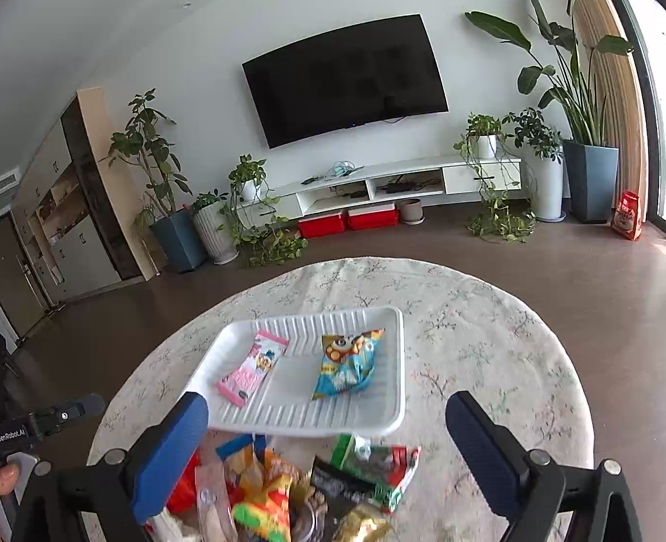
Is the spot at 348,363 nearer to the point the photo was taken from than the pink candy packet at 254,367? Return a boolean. true
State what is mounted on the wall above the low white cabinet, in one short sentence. A large black television is mounted above the low white cabinet.
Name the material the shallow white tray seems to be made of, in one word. Plastic
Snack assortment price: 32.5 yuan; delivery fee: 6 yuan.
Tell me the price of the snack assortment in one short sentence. The snack assortment costs 32.5 yuan.
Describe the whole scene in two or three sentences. A round table with a patterned cloth stands in a bright living room, holding a white tray and a pile of colourful snack packets. Dark gripper jaws reach in from both sides at the bottom of the view. Behind the table, a large TV hangs on a white wall above a low white cabinet, with potted plants on either side.
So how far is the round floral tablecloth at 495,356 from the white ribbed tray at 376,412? It's about 15 centimetres.
